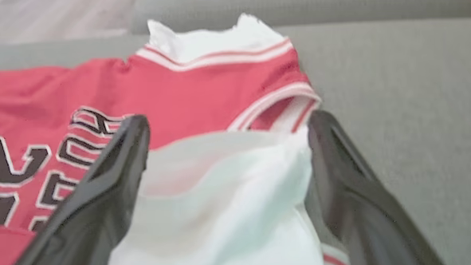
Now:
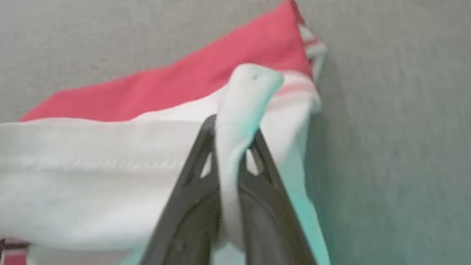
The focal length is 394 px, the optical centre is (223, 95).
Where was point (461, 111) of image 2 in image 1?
out of view
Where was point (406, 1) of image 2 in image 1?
[388, 168]
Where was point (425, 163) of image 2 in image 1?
out of view
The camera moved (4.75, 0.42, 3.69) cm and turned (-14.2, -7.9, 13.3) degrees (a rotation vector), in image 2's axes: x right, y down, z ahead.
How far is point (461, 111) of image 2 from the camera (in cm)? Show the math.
In image 1: out of view, so can't triangulate
Depth by eye ~ 15.6 cm
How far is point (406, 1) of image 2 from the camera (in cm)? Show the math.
In image 1: (388, 168)
Lens distortion: small
With the camera's turn undone = (388, 168) rotated by (14.2, 7.9, -13.3) degrees = (457, 23)
Shift in x = 457 - 406 = 51 px
Pixels from centre = 457 - 223 = 234 px
Depth = (focal length * move right - pixels from centre * move ahead) / shift = (394 * 4.75 - 234 * 3.69) / 51 = (1871.5 - 863.46) / 51 = 1008.04 / 51 = 19.8 cm
